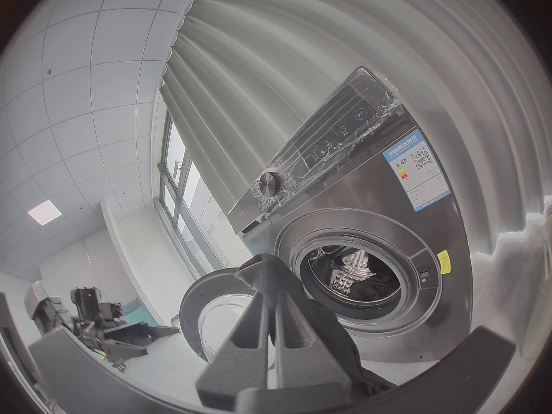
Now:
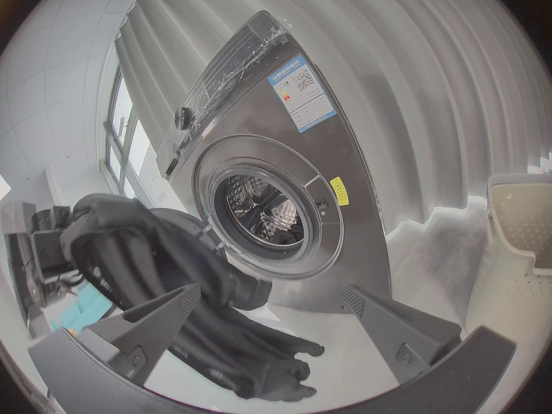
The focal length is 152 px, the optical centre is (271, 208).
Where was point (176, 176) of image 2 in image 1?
[254, 235]
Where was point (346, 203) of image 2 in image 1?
[448, 271]
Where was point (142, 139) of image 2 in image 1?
[194, 180]
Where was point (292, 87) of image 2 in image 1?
[410, 165]
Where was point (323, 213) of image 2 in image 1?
[424, 280]
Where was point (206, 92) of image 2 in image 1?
[303, 160]
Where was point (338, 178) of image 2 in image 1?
[445, 251]
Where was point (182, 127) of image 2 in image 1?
[272, 194]
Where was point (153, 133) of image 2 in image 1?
[212, 179]
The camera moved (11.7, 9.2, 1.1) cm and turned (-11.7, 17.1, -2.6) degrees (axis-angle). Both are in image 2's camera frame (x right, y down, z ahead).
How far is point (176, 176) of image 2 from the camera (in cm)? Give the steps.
Same point in image 1: (254, 235)
Lens distortion: too large to triangulate
Estimated depth ≈ 45.6 cm
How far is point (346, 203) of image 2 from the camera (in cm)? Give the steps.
Same point in image 1: (448, 271)
Lens distortion: too large to triangulate
Estimated depth ≈ 25.7 cm
